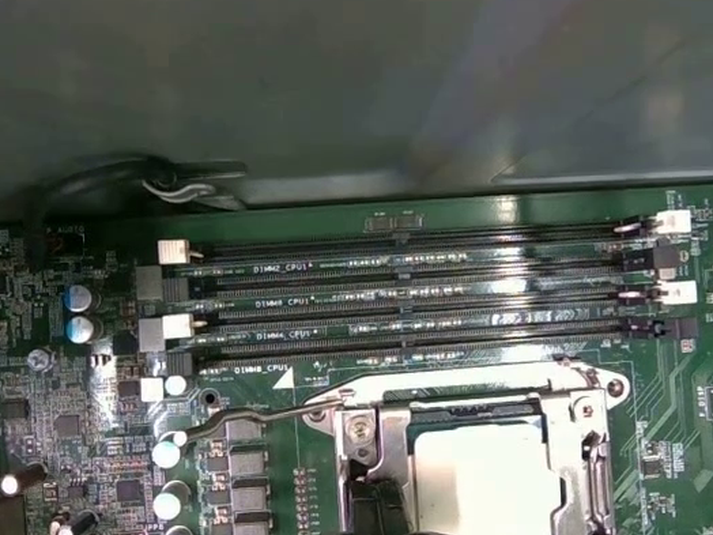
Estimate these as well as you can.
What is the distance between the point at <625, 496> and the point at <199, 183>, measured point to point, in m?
about 0.160 m
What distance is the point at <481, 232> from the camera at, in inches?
about 6.6 in
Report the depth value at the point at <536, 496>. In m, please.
about 0.159 m
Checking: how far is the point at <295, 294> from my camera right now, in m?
about 0.164 m
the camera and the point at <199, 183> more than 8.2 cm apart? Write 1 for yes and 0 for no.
1
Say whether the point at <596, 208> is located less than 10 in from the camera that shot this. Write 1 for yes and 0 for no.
1
